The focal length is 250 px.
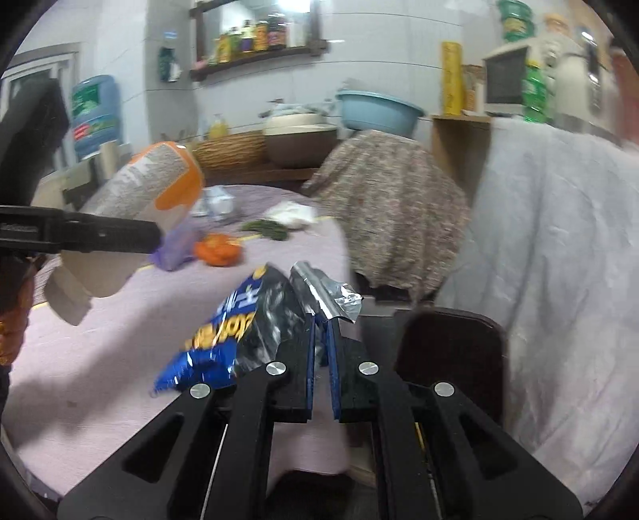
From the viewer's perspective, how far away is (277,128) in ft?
2.356

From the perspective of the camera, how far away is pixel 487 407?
281 millimetres

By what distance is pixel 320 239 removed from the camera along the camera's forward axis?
343 millimetres

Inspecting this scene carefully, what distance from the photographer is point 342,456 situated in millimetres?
117

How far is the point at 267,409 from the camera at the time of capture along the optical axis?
0.060 m

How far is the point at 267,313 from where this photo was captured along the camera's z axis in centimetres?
13.0

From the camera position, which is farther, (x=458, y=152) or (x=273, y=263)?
(x=458, y=152)

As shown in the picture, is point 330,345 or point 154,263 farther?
point 154,263

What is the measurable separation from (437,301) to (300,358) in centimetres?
76.2

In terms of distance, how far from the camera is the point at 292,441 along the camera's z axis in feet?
0.422

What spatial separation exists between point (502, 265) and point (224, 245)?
525 millimetres

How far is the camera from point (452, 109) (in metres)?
0.785

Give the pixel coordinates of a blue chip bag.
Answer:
(239, 336)

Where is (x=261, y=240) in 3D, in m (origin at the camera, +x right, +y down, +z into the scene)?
(-0.087, -0.025, 0.353)

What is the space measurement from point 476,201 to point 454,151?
692mm

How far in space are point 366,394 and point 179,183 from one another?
5.94 inches

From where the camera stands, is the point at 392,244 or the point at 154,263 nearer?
the point at 154,263

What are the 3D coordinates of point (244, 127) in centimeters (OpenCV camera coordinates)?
(-41.2, -70.9, 115.6)
